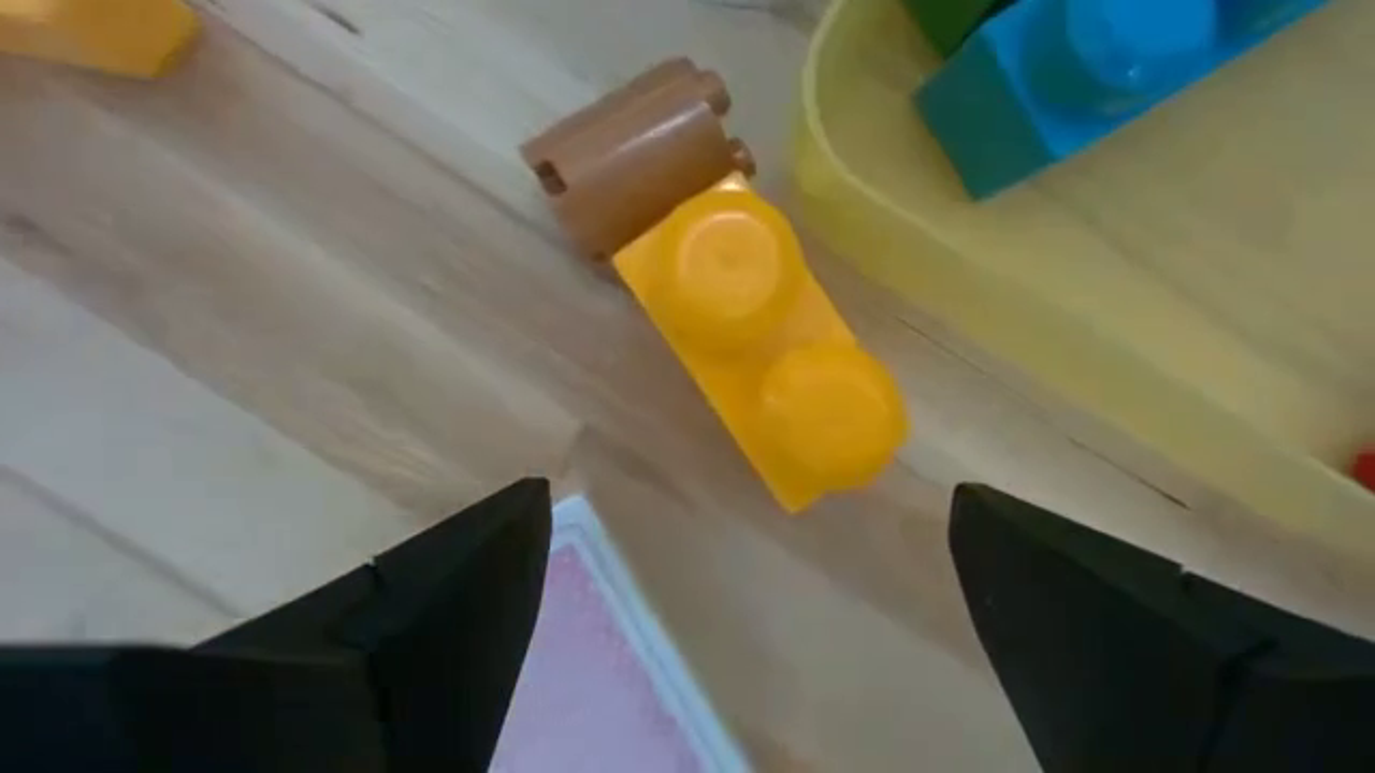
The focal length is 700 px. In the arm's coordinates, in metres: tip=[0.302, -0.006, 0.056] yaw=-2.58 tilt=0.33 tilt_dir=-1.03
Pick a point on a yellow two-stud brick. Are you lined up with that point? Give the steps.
Yellow two-stud brick: pixel (765, 353)
Where the gripper would land: (728, 455)
Error right in the picture ≈ 0.004 m
Error up in the picture ≈ 0.025 m
Picture right, in the arm's axes = (cos(yaw), sin(yaw)) = (cos(-2.58), sin(-2.58)) = (-0.846, -0.533)
Picture up, in the arm's axes = (-sin(yaw), cos(yaw)) = (0.533, -0.846)
Move = error right × picture right + error up × picture up = 0.004 × (-0.846, -0.533) + 0.025 × (0.533, -0.846) = (0.010, -0.023) m
Target = tip + move = (0.302, -0.006) + (0.010, -0.023) = (0.312, -0.029) m
Distance to move = √(0.010² + (-0.023)²) = 0.025 m
Lined up (within 0.02 m)? 0.025 ≥ 0.02, so no
